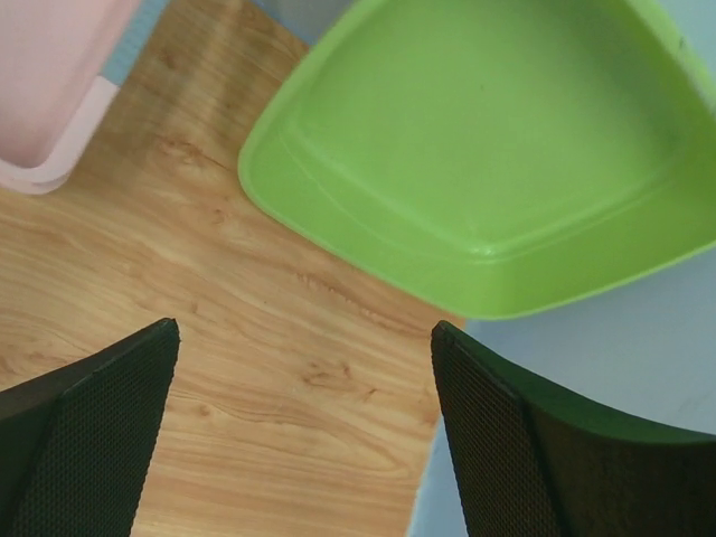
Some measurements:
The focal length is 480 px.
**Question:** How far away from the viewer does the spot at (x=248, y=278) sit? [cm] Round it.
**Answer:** It's about 40 centimeters away.

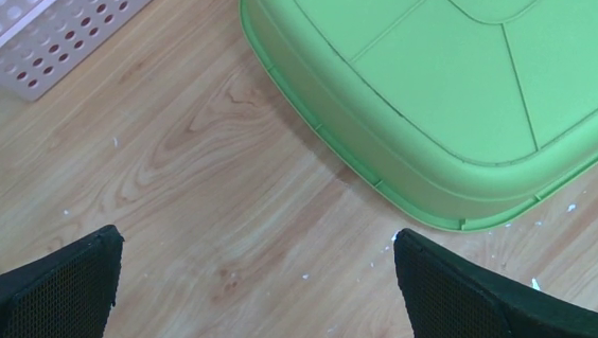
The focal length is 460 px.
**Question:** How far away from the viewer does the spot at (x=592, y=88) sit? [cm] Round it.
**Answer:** It's about 27 centimeters away.

